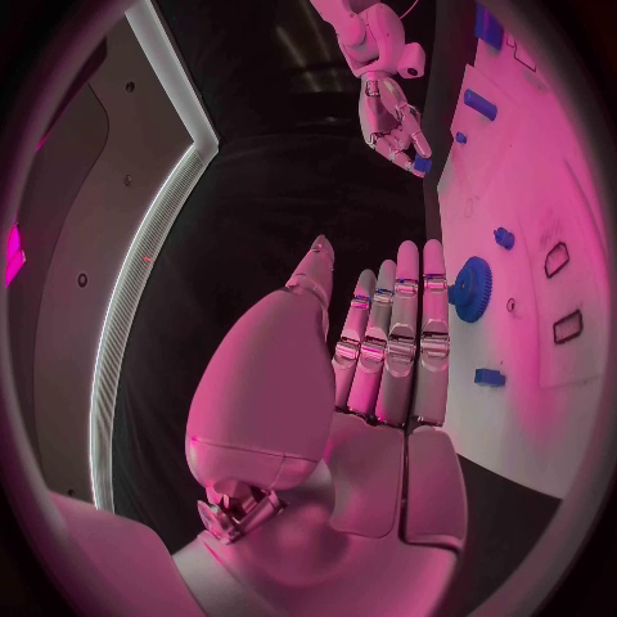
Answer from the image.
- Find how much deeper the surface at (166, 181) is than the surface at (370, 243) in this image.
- Around 290 millimetres, I think.
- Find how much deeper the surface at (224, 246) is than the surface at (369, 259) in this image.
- Around 207 millimetres, I think.
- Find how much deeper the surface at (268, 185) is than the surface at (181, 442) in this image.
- Around 270 millimetres, I think.
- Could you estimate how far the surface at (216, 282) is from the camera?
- I'd estimate 775 millimetres.
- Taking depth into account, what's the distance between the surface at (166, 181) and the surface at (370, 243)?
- Straight line: 1478 millimetres.
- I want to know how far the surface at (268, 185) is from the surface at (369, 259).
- They're about 656 millimetres apart.
